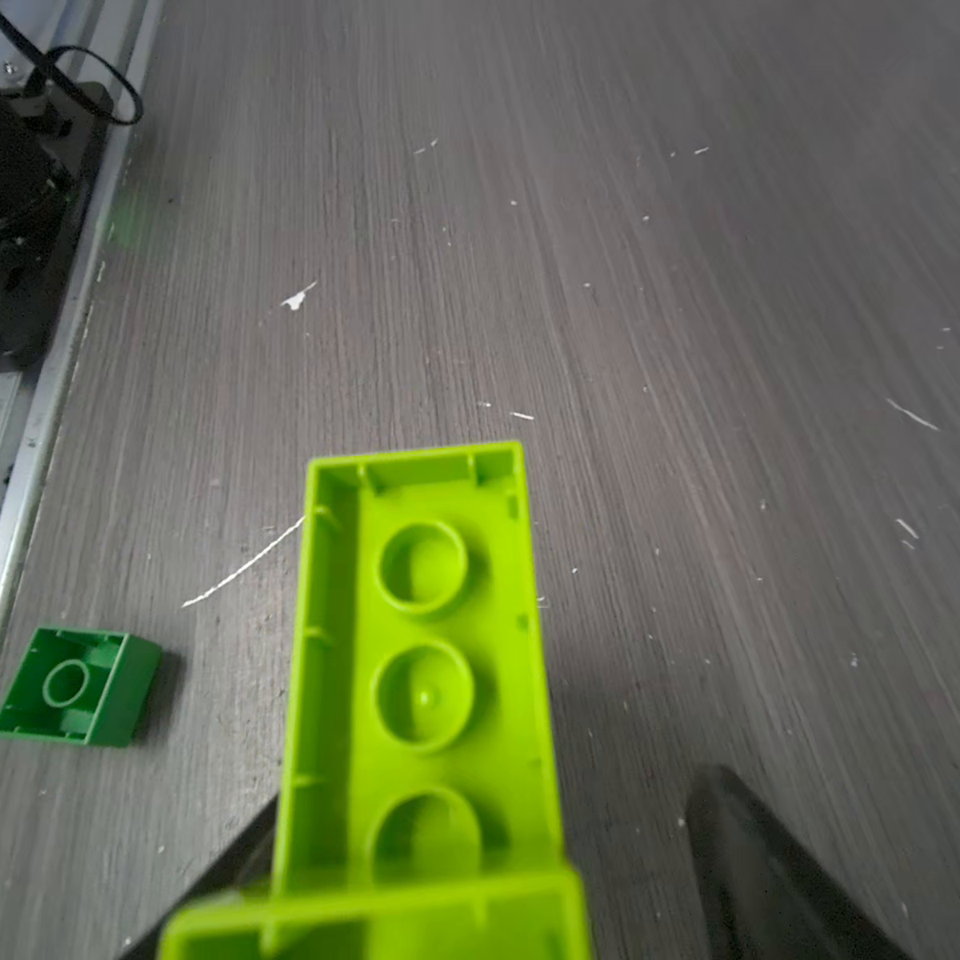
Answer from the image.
Aiming the tool tip at the green toy brick @ (x=385, y=648) without moving forward requires 0.7 in to the left and 1.5 in up.
Projected onto the approach axis, the distance from the fingertips to the green toy block @ (x=81, y=685) comes to 2.7 in.
In the left-right direction, the green toy block @ (x=81, y=685) is displaced from the claw by 5.9 in to the left.
